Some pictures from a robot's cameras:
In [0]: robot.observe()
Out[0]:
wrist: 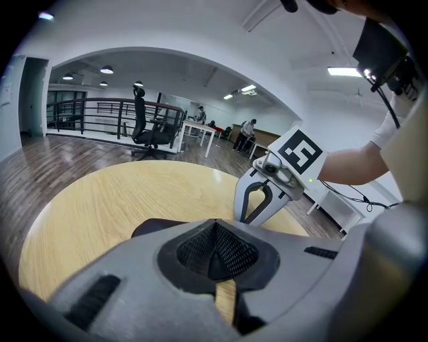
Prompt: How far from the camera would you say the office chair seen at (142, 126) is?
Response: 1.27 metres

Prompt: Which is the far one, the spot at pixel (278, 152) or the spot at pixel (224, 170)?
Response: the spot at pixel (224, 170)

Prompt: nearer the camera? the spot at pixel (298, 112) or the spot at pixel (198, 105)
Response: the spot at pixel (298, 112)

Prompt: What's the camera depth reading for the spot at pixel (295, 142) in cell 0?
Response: 0.13 metres

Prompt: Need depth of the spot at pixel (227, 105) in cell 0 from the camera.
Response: 6.01 metres

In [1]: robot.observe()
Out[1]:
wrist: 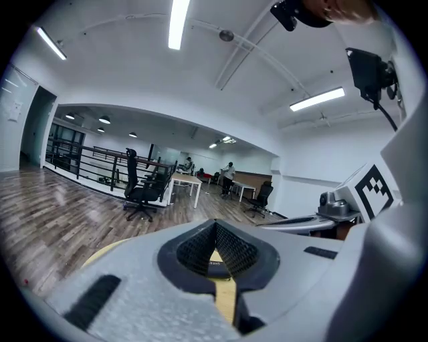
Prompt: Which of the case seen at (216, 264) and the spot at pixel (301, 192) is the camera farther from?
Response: the spot at pixel (301, 192)

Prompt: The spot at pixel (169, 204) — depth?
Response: 2.46 metres

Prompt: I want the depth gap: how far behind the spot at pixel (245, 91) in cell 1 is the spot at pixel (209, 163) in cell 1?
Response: 3.50 metres

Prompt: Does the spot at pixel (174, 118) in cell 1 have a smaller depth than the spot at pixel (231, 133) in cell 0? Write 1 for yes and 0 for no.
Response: 1

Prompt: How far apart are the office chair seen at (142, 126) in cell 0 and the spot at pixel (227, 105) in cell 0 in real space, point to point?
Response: 6.30 metres

